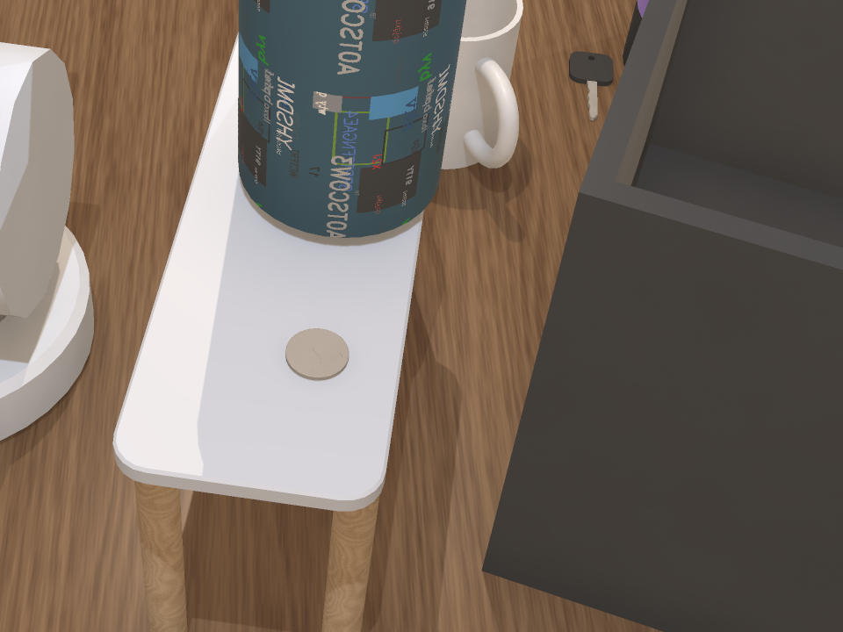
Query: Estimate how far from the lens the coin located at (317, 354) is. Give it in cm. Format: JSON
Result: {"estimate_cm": 44.9}
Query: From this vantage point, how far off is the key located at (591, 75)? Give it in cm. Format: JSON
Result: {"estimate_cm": 79.9}
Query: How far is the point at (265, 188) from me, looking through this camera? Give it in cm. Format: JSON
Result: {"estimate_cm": 47.5}
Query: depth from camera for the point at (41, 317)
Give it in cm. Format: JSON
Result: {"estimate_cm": 60.1}
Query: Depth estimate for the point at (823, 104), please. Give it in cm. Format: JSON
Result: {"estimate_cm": 71.3}
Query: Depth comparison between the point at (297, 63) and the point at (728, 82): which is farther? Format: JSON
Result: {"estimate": "point at (728, 82)"}
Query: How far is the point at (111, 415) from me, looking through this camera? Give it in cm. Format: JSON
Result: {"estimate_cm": 61.4}
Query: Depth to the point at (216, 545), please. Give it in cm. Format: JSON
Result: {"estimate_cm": 57.6}
